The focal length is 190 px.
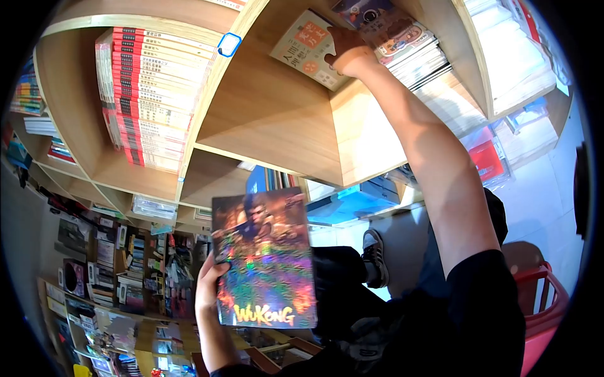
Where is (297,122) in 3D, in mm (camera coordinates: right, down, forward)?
(9, -175, 473)

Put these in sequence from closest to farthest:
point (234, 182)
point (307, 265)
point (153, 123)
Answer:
point (307, 265) < point (153, 123) < point (234, 182)

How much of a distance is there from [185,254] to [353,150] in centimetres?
171.9

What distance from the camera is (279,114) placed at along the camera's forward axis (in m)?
0.446

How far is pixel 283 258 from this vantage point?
1.031 ft

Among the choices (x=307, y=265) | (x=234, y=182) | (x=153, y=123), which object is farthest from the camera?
(x=234, y=182)

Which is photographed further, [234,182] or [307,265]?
[234,182]

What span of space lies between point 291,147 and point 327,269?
362mm

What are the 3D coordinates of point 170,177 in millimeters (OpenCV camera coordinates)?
(-444, -47, 593)

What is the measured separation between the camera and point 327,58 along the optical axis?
0.329m

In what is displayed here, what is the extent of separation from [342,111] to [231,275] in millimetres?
521

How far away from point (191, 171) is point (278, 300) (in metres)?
0.538

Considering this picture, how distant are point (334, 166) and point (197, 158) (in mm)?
478

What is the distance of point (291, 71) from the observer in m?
0.538

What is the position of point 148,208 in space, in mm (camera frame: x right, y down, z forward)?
(-588, 73, 618)

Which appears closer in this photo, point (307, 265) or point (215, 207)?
point (307, 265)

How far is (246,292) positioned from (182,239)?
1.558 m

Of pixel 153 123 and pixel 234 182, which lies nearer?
pixel 153 123

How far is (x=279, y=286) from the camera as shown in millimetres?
301

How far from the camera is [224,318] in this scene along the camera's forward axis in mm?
296

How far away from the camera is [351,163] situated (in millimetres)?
479

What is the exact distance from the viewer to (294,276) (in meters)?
0.301

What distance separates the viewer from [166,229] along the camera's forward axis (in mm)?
1127
